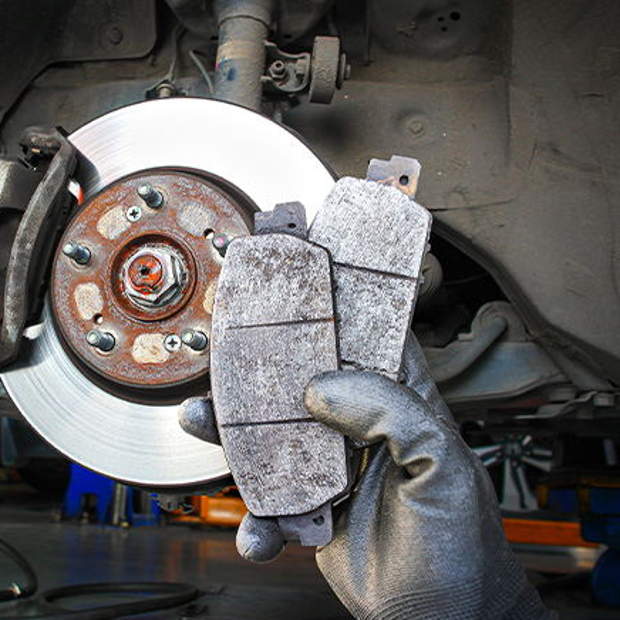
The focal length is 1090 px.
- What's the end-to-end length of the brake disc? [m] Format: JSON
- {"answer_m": 0.278}
